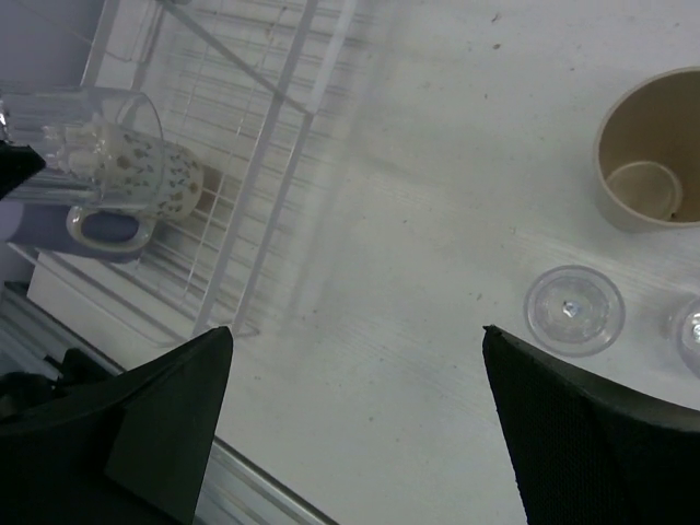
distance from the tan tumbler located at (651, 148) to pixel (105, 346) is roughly 650 millimetres
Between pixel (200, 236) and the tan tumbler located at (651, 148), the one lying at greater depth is pixel (200, 236).
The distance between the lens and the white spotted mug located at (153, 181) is 411 millimetres.
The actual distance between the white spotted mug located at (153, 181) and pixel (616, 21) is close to 431 millimetres.
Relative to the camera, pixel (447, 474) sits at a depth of 387 millimetres.
